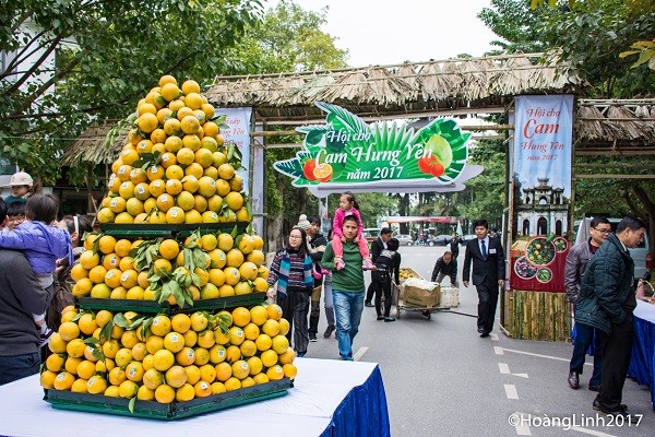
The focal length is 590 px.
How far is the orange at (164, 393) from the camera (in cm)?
268.8
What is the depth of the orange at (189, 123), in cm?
315.4
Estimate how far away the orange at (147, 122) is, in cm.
319.9
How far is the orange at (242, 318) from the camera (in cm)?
309.0
